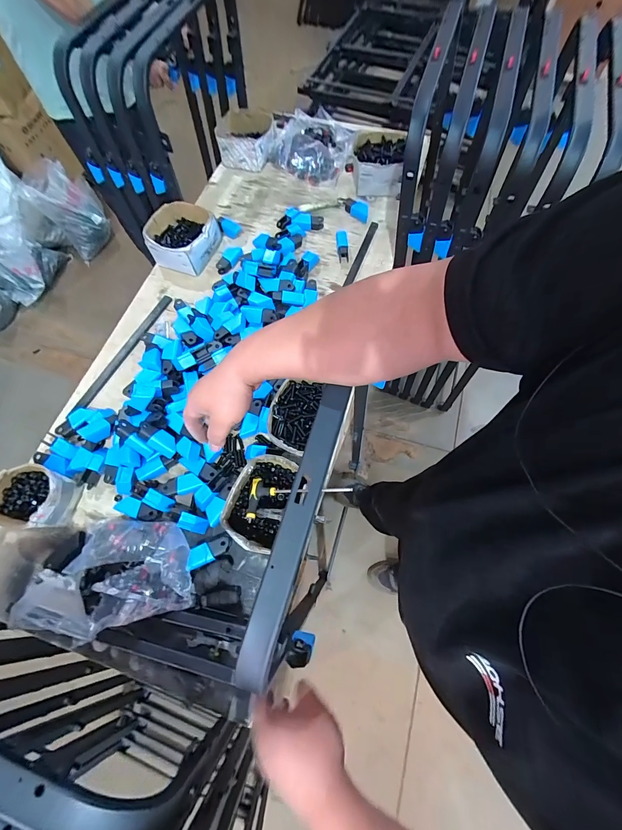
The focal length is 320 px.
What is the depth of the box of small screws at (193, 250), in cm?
84.5
